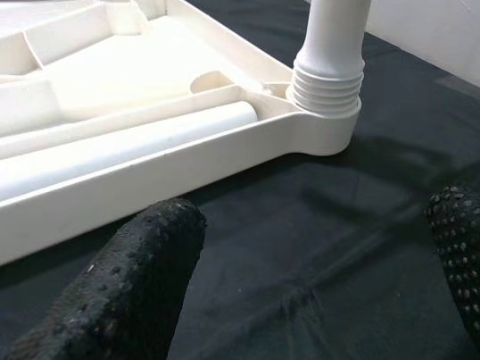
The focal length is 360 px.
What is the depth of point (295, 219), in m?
0.239
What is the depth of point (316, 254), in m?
0.219
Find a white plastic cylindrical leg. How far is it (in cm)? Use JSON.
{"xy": [327, 65], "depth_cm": 24.1}
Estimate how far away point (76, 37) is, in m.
0.366
